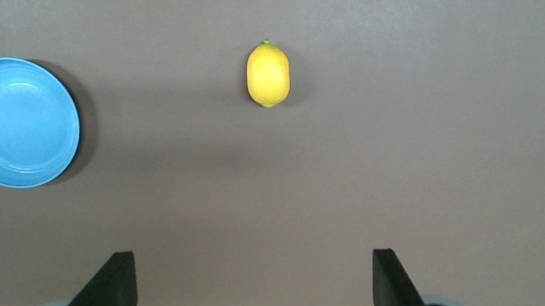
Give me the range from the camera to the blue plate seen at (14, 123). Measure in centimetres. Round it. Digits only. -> 61
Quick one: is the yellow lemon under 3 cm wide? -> no
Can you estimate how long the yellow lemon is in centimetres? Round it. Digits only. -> 9
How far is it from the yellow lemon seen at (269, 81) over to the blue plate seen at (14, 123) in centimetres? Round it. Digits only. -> 40
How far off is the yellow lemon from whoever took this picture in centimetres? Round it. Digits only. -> 55
